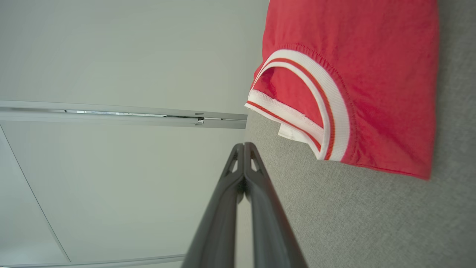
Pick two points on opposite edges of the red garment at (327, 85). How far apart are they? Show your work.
True span: about 15.5 cm
Edges: (253, 82), (435, 90)
Span in the image = sqrt((435 - 253)^2 + (90 - 82)^2) = 182 px
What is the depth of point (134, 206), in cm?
96.8
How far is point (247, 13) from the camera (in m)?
0.651
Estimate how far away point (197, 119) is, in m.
0.809
